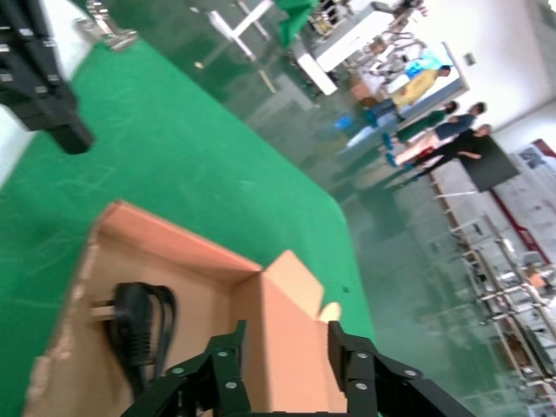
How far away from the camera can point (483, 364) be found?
3.48 m

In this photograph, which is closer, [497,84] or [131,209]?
[131,209]

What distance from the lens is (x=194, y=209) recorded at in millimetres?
434

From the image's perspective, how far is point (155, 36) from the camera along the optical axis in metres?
2.09

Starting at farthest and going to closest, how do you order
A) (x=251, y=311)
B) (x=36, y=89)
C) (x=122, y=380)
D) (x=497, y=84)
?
(x=497, y=84), (x=251, y=311), (x=122, y=380), (x=36, y=89)

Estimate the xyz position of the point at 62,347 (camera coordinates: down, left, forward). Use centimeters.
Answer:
(8.6, 13.7, 21.2)

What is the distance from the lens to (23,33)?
20.6 centimetres

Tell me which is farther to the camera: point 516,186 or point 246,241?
point 516,186

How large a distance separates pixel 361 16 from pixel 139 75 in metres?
3.88

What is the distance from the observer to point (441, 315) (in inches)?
132.67

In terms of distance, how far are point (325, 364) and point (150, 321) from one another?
291 mm

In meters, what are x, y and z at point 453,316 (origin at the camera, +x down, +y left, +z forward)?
(1.131, -1.838, 3.582)

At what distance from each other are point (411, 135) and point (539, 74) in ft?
8.44

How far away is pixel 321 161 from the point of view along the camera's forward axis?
3219 millimetres

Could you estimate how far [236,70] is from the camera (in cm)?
284.8

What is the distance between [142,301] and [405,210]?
4455 millimetres

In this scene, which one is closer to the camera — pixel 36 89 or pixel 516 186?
pixel 36 89

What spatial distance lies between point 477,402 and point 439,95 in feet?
16.32

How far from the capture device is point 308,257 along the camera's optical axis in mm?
592

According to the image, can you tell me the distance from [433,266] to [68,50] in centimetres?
427.2

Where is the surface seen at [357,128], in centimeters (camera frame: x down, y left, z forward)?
(-118.7, -112.4, 492.1)

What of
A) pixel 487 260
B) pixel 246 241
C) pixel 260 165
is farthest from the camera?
pixel 487 260

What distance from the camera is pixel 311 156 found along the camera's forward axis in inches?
122.10
